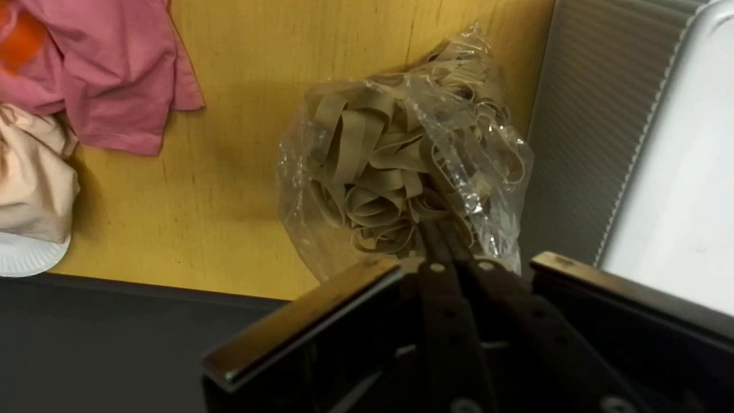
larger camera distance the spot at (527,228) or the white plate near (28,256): white plate near (28,256)
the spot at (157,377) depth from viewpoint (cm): 52
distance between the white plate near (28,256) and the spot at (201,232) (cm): 22
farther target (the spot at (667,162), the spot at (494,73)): spot at (494,73)
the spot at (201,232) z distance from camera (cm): 49
